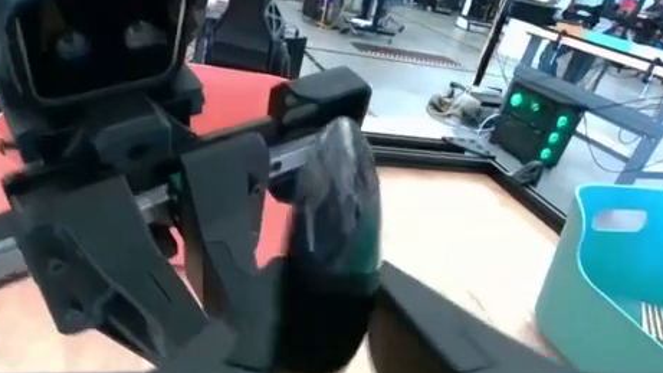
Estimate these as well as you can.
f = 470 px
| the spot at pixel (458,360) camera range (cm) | 6 |
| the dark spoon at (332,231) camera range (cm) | 9 |
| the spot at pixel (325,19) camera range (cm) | 492 |
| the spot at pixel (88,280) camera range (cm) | 12 |
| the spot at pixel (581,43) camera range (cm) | 306 |
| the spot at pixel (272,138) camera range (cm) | 17 |
